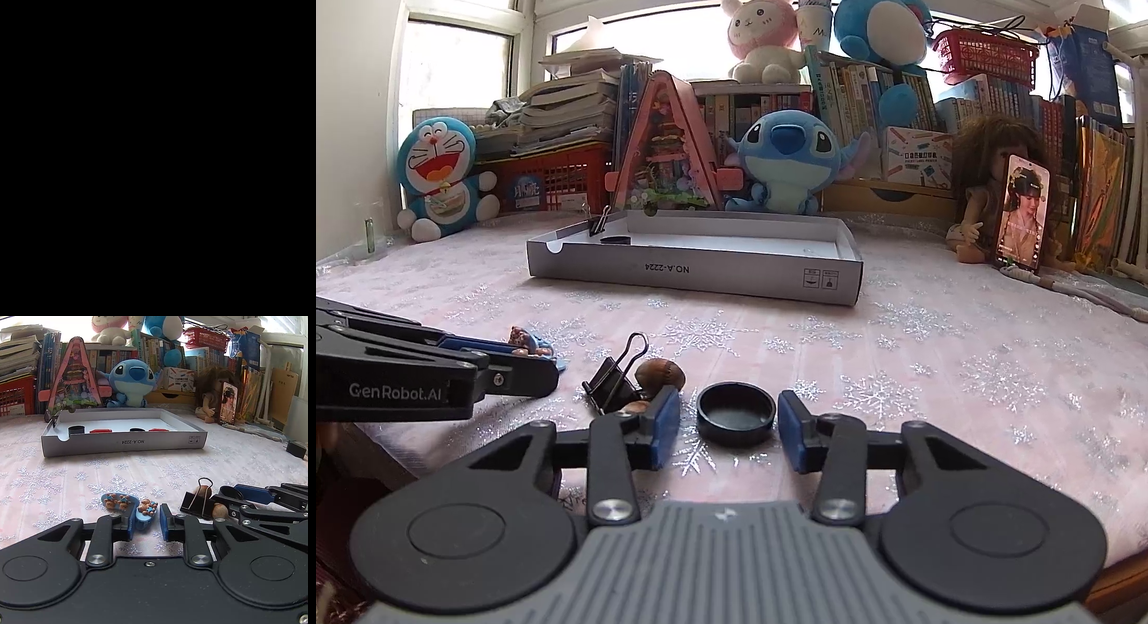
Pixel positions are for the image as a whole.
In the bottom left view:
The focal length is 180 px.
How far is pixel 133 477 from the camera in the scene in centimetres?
22.5

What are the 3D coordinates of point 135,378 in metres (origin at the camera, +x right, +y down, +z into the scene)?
(-0.052, -0.266, 0.465)

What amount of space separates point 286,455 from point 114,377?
551 millimetres

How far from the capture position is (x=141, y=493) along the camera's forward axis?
7.83 inches

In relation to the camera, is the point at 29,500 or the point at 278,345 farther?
the point at 278,345

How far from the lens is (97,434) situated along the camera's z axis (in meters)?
0.255

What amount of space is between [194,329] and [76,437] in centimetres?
73.2

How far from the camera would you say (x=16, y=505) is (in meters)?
0.144

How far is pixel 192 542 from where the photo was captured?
0.074m

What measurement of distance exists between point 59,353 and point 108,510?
56.3 cm

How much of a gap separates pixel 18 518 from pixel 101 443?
16.8cm

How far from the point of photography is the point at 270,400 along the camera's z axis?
746mm

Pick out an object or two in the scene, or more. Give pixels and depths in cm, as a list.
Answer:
- white tray [125,443]: 27.9 cm
- binder clip [197,503]: 17.8 cm
- pink triangular house model [74,384]: 42.7 cm
- black box [296,450]: 41.8 cm

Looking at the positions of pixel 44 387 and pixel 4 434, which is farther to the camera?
pixel 44 387

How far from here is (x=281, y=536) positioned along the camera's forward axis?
0.095 m

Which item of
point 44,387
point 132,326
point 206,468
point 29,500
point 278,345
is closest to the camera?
point 29,500

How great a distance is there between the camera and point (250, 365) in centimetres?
68.2

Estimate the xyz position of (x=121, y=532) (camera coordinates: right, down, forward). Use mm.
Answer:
(-19, 37, 99)
